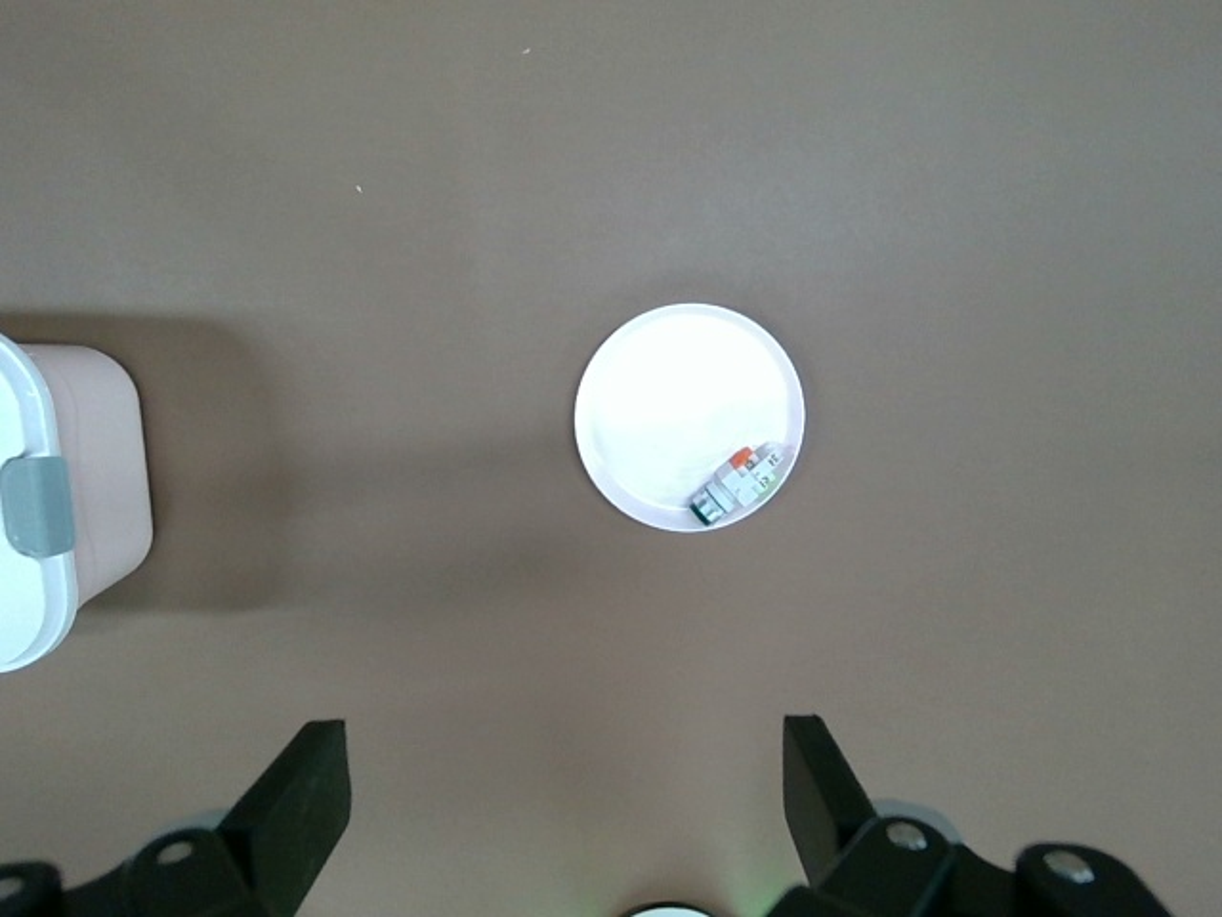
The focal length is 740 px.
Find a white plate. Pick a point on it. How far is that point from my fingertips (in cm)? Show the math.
Where the fingertips would meet: pixel (566, 730), depth ≈ 16.4 cm
White plate: pixel (690, 386), depth ≈ 60.1 cm
Forward = object depth - fingertip depth = 60.1 - 16.4 = 43.7 cm
Right of the fingertips ≈ 7.1 cm
Down from the fingertips ≈ -12.0 cm
Total distance = √(forward² + right² + down²) = √(43.7² + 7.1² + (-12.0)²) = 45.9 cm
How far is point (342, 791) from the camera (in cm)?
14.7
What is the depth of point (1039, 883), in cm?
9.2
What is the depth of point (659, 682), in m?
0.66
